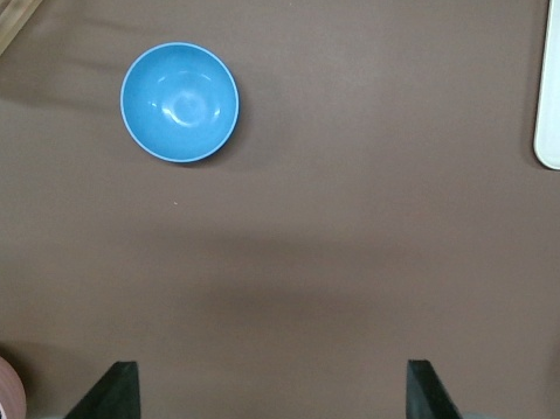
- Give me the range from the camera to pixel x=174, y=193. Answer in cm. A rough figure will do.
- 58 centimetres.
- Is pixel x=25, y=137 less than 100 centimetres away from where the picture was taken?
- Yes.
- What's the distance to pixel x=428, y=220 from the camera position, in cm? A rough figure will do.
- 58 centimetres.
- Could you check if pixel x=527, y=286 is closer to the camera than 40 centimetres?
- No.
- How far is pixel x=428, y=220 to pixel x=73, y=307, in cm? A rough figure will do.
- 48 centimetres.
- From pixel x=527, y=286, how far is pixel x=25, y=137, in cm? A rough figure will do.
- 68 centimetres.
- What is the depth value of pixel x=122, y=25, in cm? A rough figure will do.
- 55 centimetres.
